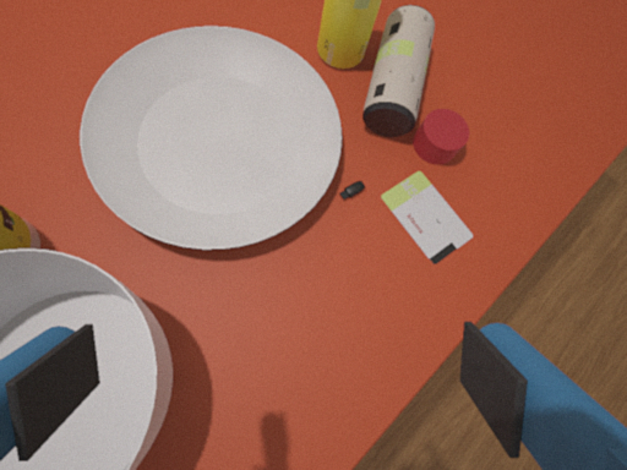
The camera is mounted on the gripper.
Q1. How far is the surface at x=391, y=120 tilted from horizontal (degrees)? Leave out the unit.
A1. 90

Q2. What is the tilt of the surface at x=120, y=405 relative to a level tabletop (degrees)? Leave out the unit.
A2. 0

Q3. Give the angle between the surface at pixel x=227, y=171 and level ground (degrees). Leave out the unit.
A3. 0

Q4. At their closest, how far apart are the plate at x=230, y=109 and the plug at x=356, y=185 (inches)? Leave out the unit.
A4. 1

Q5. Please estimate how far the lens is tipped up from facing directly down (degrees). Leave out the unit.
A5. 19

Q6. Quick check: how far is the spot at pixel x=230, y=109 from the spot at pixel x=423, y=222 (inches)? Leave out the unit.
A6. 9

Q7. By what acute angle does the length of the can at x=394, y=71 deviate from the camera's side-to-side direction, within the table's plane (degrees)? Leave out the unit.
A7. 75

